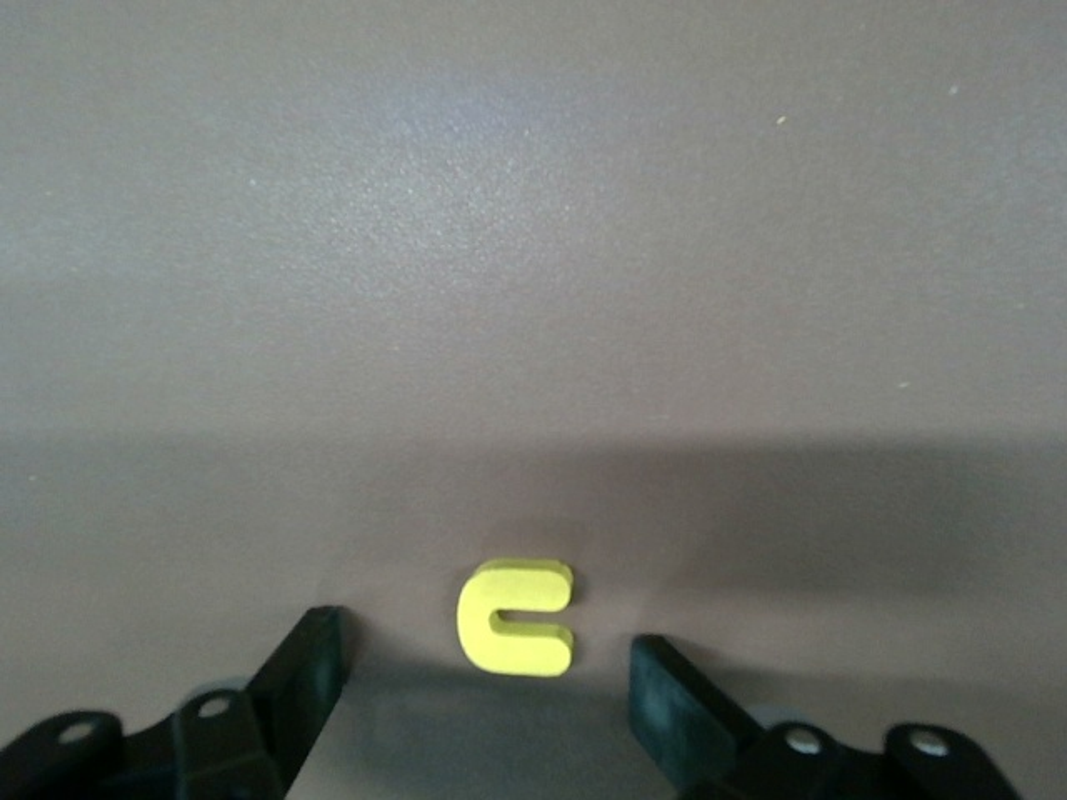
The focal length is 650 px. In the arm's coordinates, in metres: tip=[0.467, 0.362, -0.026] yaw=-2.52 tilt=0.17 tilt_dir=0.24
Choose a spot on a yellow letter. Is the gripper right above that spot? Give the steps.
Yellow letter: at (505, 584)
Where the gripper would land: (495, 637)
Offset right in the picture: about 0.009 m
Offset up in the picture: about 0.022 m
Picture right, in the arm's axes = (cos(yaw), sin(yaw)) = (cos(-2.52), sin(-2.52)) = (-0.813, -0.582)
Picture up, in the arm's axes = (-sin(yaw), cos(yaw)) = (0.582, -0.813)
Move = offset right * picture right + offset up * picture up = 0.009 * (-0.813, -0.582) + 0.022 * (0.582, -0.813) = (0.005, -0.023) m
Goal = tip + move = (0.467, 0.362) + (0.005, -0.023) = (0.472, 0.339) m
Length of the move = sqrt(0.005^2 + (-0.023)^2) = 0.024 m
Lined up (within 0.02 m)? 0.024 >= 0.02, so no
